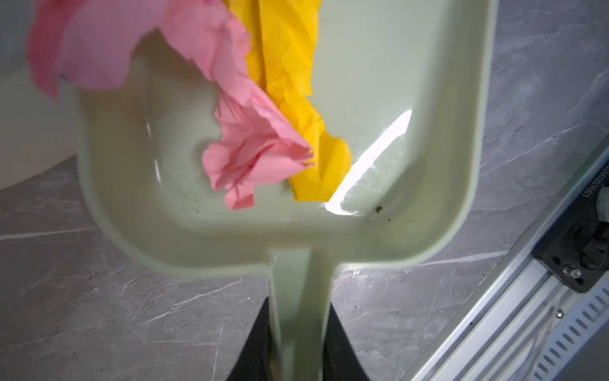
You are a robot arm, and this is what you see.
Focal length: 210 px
(1) what is distance between point column 363, row 77 and the yellow scrap at column 290, row 66
Solution: 3.5 centimetres
(2) Report the depth value at point column 371, row 66.
Solution: 9.0 centimetres
(3) Tell me whether point column 531, row 97 is closer to the camera than the yellow scrap at column 290, row 66.
Solution: No
(4) What distance separates point column 383, row 331 from the camera?
Solution: 25.2 centimetres
(5) How much is the distance from point column 531, row 97 to point column 522, row 92?
Solution: 1.1 centimetres
